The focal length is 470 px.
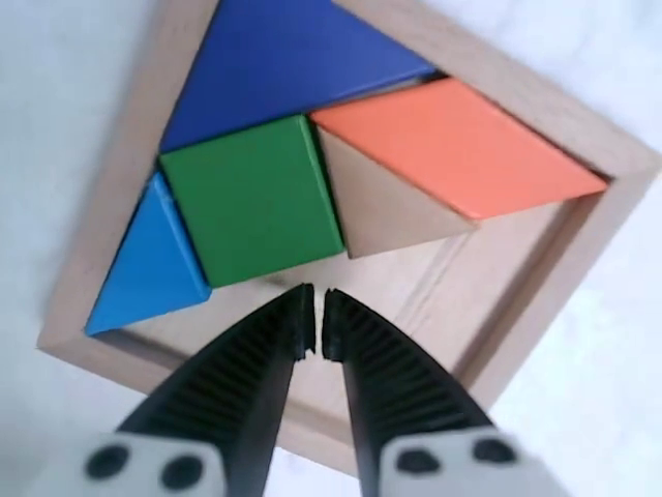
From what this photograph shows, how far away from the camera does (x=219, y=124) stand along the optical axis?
0.112 meters

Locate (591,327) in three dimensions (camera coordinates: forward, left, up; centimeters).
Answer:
(14.1, -7.6, -2.4)

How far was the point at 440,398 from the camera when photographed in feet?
0.295

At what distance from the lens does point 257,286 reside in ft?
0.433

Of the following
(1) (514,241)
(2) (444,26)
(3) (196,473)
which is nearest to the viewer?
(3) (196,473)

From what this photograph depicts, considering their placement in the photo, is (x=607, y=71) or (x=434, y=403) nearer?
(x=434, y=403)

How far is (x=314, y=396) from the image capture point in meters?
0.146

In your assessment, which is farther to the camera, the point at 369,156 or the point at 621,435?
the point at 621,435

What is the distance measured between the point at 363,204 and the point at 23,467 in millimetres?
133

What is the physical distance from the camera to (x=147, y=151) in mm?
114

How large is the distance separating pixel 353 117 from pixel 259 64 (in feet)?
0.082

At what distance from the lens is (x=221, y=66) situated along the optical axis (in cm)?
10.8

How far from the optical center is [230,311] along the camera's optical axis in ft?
0.439

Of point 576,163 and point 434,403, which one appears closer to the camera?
point 434,403

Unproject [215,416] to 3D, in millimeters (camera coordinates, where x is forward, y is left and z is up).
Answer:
(85, 23, -31)

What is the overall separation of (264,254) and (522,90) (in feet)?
0.247

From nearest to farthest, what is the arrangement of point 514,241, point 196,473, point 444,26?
point 196,473, point 444,26, point 514,241

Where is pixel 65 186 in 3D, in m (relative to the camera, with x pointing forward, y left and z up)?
(0.121, 0.071, 0.016)

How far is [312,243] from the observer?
120 millimetres

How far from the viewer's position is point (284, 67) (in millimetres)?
109

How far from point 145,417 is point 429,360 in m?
0.057

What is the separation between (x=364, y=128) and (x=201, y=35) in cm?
4.3
